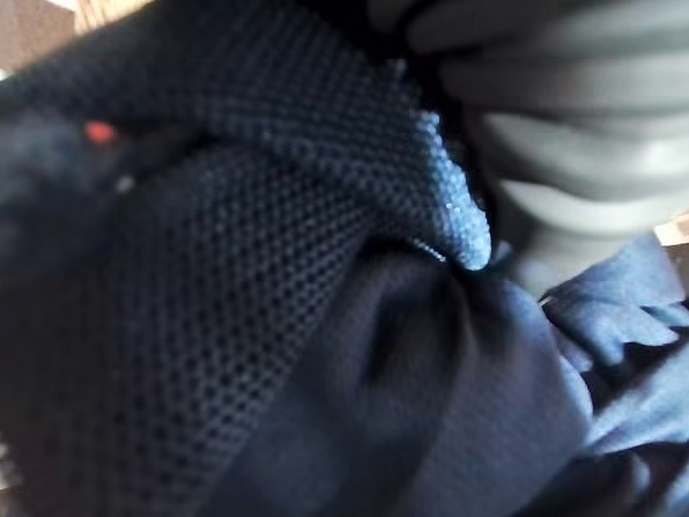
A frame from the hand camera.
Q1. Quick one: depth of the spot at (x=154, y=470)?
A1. 4.0 centimetres

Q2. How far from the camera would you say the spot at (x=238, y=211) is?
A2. 5.2 centimetres

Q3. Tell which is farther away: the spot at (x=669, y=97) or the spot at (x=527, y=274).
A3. the spot at (x=527, y=274)

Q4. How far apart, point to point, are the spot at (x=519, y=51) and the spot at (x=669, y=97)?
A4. 1.9 centimetres

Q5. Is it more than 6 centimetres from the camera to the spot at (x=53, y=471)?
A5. no

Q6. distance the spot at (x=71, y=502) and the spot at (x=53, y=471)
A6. 0.4 centimetres

